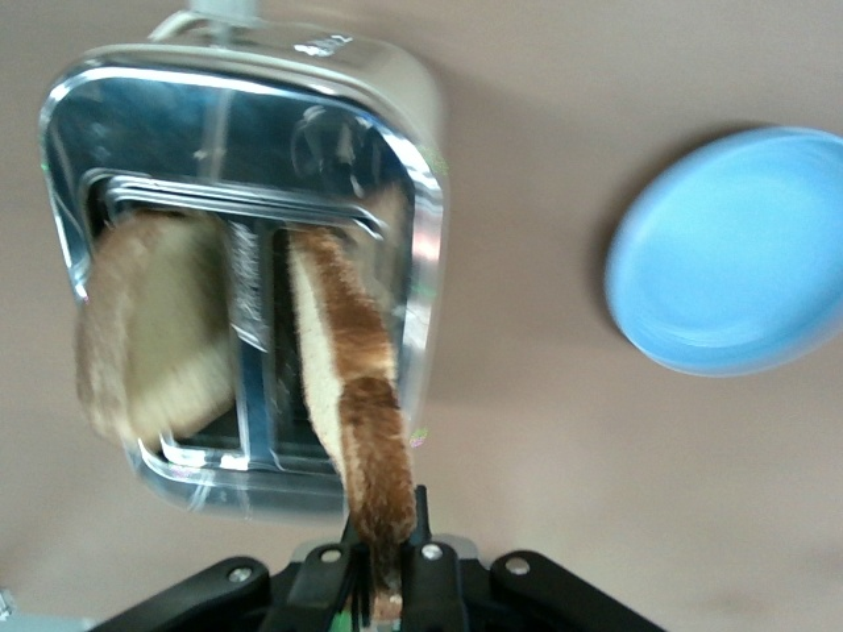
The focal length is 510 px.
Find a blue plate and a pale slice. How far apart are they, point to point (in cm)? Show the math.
Blue plate: at (725, 266), depth ≈ 40.0 cm
Pale slice: at (153, 341), depth ≈ 19.9 cm
Offset in the image plane ≈ 34.6 cm
Depth offset = 40.0 - 19.9 = 20.1 cm
Straight-line distance = √(offset in the image plane² + depth offset²) = √(34.6² + 20.1²) = 40.0 cm
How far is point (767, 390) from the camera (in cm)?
48.1
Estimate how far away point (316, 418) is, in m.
0.171
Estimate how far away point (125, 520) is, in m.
0.607
